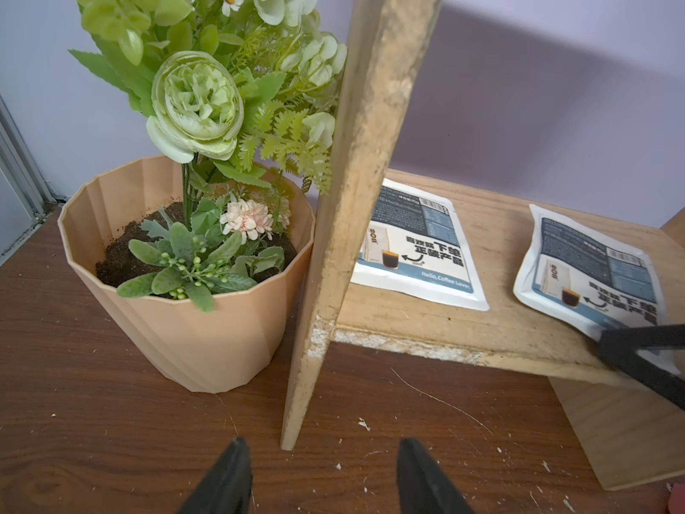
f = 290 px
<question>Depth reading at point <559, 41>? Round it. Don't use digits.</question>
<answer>fifteen inches</answer>
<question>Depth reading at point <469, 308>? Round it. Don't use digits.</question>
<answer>seven inches</answer>
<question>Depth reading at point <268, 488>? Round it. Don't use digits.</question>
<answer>ten inches</answer>
